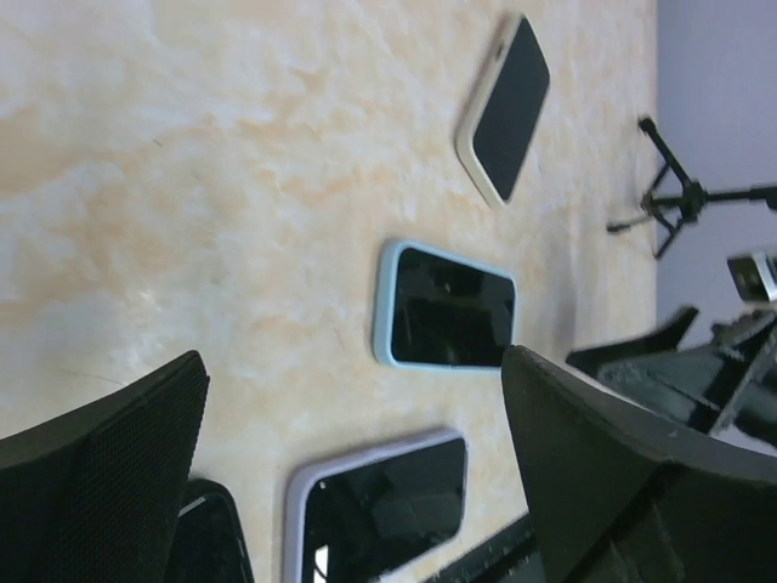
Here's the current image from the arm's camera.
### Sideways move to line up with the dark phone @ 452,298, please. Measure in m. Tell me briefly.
Around 0.06 metres right.

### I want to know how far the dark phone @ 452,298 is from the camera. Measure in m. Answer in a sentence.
That's 0.35 metres.

